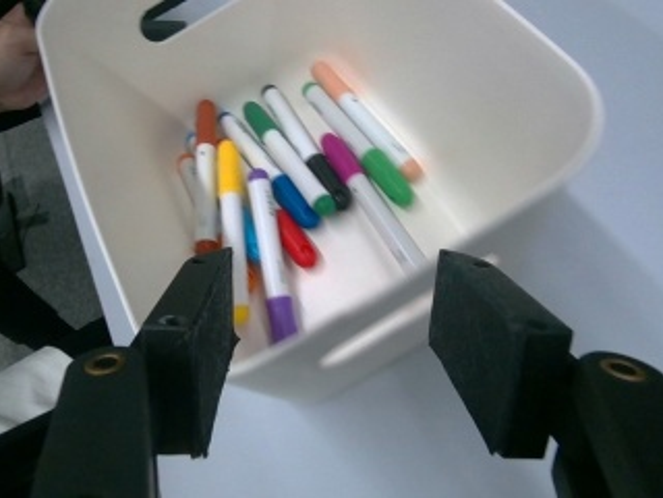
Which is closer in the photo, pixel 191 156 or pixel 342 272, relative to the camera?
pixel 342 272

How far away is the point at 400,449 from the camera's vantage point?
0.838 ft

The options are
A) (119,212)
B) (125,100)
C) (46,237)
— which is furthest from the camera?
(46,237)

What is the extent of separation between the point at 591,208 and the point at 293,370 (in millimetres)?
228

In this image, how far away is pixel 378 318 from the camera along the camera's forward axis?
161 mm

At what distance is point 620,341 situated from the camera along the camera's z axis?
261mm

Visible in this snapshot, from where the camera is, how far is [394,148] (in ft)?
1.028

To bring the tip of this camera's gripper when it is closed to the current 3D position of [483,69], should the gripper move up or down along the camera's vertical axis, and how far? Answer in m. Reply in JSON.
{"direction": "up", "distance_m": 0.090}

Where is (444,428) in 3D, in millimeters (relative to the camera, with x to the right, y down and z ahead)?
(62, 100, 256)

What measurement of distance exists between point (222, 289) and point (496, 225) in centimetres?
9.1

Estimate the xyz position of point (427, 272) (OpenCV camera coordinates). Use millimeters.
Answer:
(29, 7, 139)

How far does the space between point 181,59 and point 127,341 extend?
207 mm

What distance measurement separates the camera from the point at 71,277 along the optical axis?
1165 mm

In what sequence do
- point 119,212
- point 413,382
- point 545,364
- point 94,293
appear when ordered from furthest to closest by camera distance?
1. point 94,293
2. point 413,382
3. point 119,212
4. point 545,364

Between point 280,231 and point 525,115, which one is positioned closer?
point 525,115

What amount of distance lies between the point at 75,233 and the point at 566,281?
1.291 metres

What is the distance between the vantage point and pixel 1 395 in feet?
1.270

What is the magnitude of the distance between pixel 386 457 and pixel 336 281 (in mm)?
108

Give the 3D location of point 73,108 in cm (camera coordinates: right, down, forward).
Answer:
(-13.1, -7.1, 21.7)

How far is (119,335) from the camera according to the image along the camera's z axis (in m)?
0.311

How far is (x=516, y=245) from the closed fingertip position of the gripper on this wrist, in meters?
0.106

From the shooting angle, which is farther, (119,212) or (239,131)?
(239,131)

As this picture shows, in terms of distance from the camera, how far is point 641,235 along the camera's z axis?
0.926 feet

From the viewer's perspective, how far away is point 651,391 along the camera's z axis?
2.61 inches

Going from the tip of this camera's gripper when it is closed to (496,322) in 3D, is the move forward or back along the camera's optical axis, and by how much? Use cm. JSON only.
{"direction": "back", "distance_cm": 3.4}

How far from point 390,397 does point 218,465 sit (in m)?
0.112

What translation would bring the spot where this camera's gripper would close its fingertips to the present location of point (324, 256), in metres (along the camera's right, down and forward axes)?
(-0.004, -0.002, 0.192)
